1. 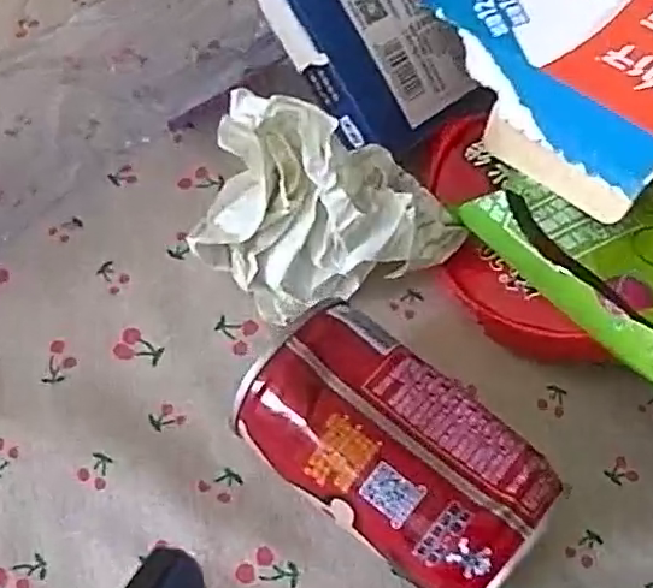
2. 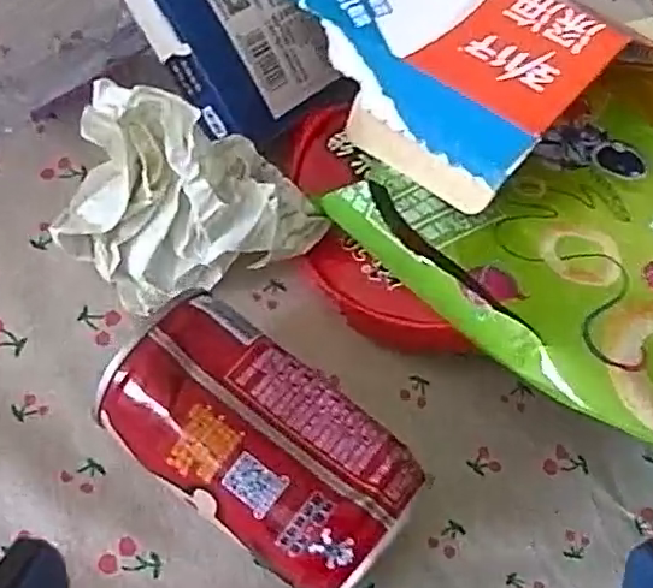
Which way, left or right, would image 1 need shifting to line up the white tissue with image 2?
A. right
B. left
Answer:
B. left
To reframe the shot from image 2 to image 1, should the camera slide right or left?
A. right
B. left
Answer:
B. left
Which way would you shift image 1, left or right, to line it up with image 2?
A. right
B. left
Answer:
B. left
